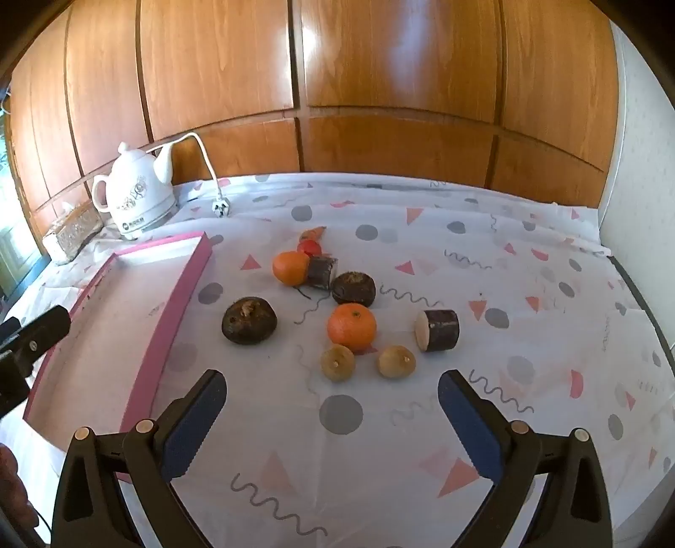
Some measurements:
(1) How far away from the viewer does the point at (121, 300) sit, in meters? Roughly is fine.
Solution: It's roughly 0.26 meters from the lens.
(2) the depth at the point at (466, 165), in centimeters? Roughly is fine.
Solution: The depth is 42 centimeters.
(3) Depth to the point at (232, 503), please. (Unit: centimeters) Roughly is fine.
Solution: Estimated at 12 centimeters.
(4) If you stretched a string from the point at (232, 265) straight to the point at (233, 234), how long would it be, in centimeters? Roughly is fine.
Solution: ~7 centimeters
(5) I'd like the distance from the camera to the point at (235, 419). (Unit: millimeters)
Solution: Somewhere near 163 millimeters.
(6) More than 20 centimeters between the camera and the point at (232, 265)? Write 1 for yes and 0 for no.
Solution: 1
